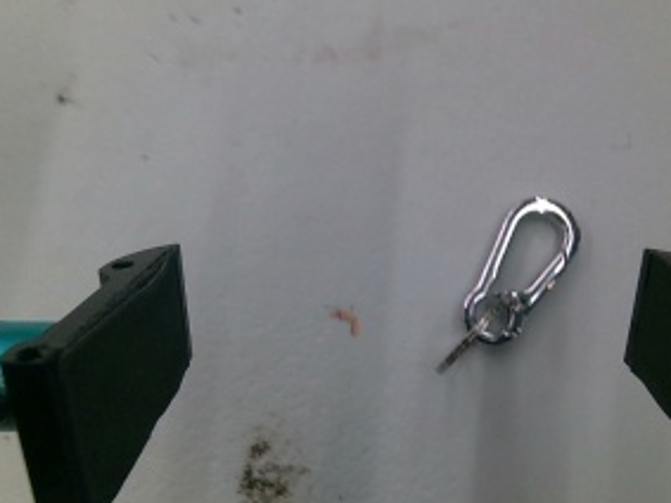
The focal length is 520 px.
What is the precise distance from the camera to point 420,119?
0.17 metres

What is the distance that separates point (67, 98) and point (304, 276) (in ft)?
0.38

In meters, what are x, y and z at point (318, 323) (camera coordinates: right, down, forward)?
(-0.005, 0.023, 0.167)

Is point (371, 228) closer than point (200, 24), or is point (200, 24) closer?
point (371, 228)

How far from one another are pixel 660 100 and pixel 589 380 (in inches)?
3.62

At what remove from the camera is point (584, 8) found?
168 mm

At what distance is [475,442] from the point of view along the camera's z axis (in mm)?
153

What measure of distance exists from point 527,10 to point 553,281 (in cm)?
9.3

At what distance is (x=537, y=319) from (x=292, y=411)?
0.267 feet

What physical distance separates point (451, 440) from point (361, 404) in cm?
2.9

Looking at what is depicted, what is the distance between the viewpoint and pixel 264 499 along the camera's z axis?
162 millimetres

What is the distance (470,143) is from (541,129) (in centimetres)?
2.3

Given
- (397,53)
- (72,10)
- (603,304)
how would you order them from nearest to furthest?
(603,304) → (397,53) → (72,10)

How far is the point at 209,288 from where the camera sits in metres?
0.17

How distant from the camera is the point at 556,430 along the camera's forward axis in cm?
15.0

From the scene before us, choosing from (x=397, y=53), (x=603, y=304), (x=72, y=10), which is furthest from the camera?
(x=72, y=10)

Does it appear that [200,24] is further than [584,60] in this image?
Yes

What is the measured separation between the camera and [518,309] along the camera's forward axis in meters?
0.15

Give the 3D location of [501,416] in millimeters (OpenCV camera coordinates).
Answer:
(50, 50, 153)

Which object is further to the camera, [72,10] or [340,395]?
[72,10]

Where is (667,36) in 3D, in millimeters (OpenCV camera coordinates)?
(109, -70, 162)

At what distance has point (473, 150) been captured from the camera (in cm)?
16.7

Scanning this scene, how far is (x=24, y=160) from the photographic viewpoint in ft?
0.64
